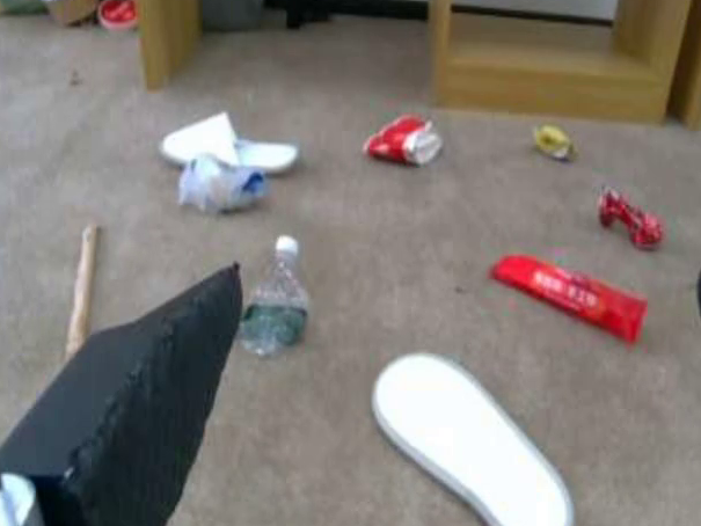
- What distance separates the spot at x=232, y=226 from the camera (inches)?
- 38.2 in.
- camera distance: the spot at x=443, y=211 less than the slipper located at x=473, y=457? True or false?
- False.
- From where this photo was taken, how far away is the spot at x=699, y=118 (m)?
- 1.309 m.
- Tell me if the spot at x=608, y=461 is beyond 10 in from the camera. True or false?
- True.
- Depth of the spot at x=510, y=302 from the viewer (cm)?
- 83.1 cm.
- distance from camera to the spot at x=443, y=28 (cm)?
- 129.1 cm.
